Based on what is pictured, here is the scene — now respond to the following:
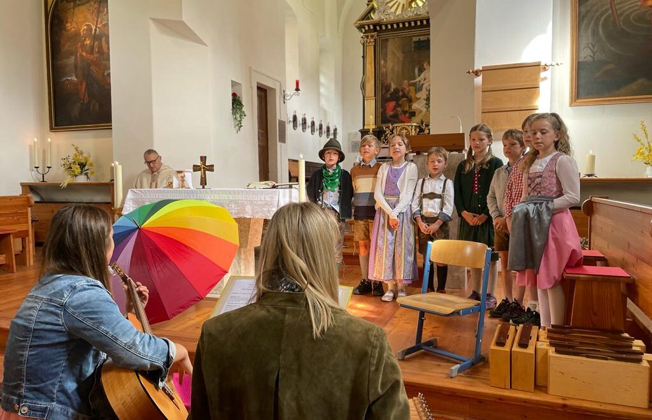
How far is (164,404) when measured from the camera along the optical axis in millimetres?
1485

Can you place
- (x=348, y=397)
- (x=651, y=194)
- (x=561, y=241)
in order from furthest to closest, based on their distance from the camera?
(x=651, y=194), (x=561, y=241), (x=348, y=397)

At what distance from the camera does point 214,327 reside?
108cm

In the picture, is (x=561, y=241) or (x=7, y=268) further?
(x=7, y=268)

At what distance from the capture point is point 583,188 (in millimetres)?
5719

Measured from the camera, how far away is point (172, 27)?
6.75 meters

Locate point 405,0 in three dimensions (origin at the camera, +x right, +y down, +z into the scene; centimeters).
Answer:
(197, -516, 1166)

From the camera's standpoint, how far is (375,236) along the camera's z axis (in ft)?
13.8

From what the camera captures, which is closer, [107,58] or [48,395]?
[48,395]

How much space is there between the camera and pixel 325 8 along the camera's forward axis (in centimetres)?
1254

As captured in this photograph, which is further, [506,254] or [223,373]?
[506,254]

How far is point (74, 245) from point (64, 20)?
7.82m

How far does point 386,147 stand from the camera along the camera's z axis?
1080 cm

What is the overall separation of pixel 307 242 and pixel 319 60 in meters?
12.1

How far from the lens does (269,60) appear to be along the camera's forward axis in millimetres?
9141

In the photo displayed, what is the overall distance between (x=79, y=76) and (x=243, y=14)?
113 inches

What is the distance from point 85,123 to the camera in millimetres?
7727

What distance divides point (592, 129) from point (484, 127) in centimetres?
324

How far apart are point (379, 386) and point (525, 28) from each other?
5848mm

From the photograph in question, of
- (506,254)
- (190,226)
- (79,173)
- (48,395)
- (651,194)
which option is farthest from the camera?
(79,173)

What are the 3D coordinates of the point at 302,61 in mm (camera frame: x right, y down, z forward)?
(-561, -3485, 11109)

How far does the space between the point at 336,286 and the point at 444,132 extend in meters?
6.06

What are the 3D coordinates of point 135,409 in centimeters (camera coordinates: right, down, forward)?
(-57, 59, 140)
